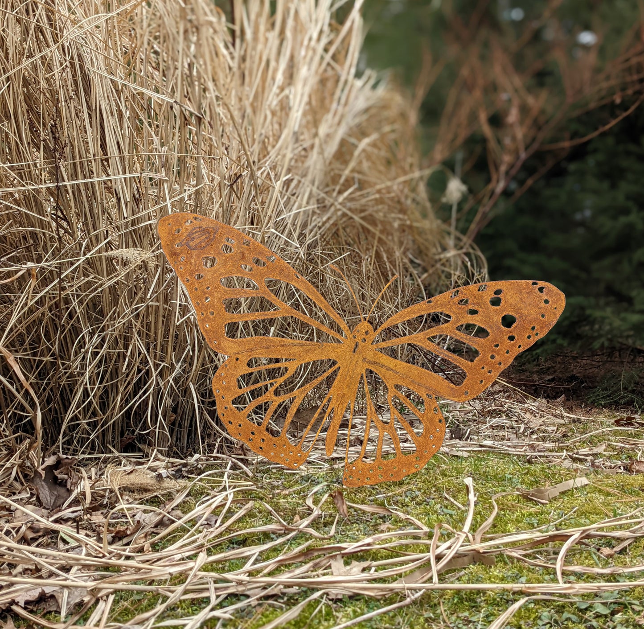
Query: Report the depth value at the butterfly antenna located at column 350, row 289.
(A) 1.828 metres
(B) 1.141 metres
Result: B
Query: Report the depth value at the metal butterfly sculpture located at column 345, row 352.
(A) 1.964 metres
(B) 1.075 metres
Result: B
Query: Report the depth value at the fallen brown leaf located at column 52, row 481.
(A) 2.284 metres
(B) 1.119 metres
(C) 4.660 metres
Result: B
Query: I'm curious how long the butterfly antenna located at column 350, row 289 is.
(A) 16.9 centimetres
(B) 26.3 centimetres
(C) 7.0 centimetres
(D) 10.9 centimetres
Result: C
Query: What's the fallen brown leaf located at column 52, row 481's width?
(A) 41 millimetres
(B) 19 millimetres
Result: A
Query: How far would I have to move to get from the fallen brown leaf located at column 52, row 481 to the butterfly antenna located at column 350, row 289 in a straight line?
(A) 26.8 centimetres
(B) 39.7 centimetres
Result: B
